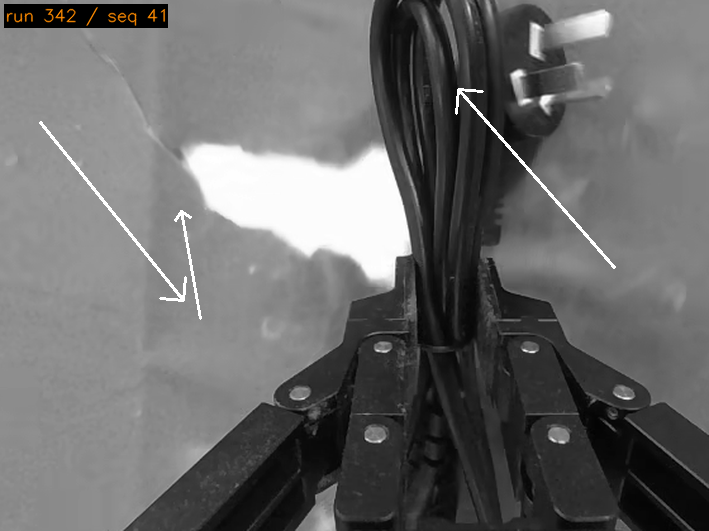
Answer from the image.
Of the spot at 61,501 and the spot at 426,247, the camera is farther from the spot at 61,501.
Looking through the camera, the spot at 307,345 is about 20.0 cm away.
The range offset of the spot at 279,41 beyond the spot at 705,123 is 4.0 cm.
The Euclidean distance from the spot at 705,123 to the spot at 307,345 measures 14.8 cm.
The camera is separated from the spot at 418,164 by 14.9 cm.
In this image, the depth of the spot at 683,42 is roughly 15.2 cm.
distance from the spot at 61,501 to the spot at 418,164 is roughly 21.4 cm
